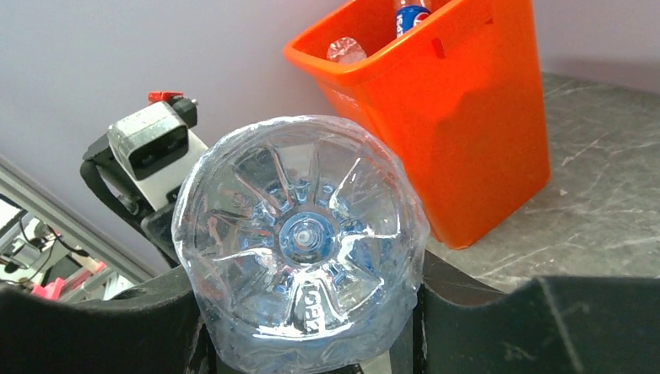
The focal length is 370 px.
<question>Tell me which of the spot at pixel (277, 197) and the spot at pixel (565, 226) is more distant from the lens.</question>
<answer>the spot at pixel (565, 226)</answer>
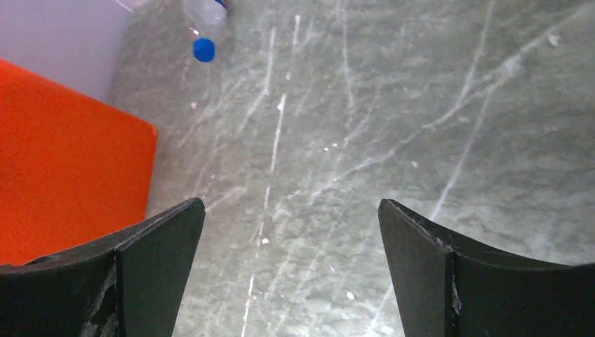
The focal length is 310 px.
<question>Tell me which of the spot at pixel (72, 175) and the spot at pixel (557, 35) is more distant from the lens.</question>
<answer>the spot at pixel (72, 175)</answer>
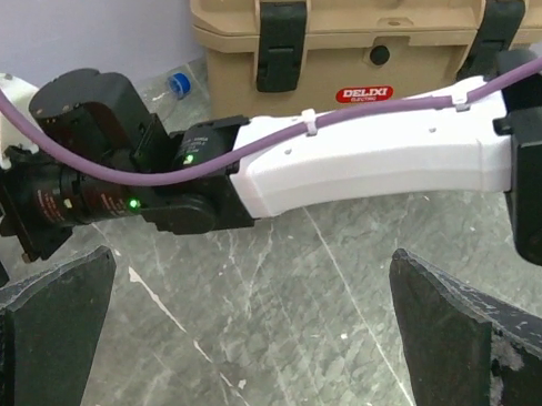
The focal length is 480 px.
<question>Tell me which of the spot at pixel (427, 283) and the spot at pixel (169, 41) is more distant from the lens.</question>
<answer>the spot at pixel (169, 41)</answer>
